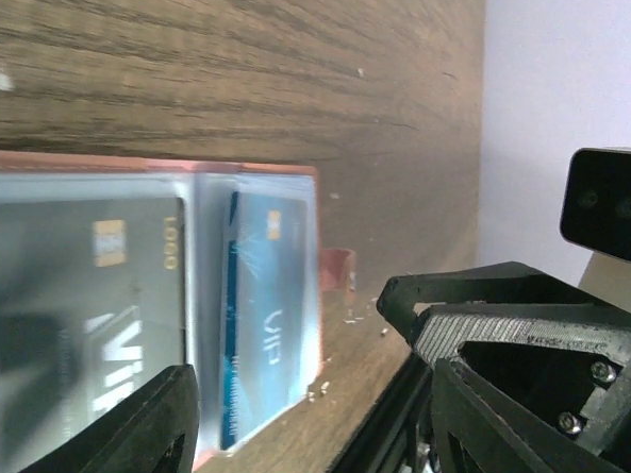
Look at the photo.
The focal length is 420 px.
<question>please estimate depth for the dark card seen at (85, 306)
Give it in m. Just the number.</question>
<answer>0.097</answer>
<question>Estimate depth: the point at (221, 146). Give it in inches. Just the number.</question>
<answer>5.8</answer>
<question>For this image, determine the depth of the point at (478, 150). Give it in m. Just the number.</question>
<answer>0.604</answer>
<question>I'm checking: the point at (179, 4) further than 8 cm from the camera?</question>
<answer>Yep</answer>
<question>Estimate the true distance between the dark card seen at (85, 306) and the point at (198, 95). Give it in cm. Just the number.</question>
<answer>7.6</answer>
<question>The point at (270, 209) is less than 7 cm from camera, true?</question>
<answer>Nope</answer>
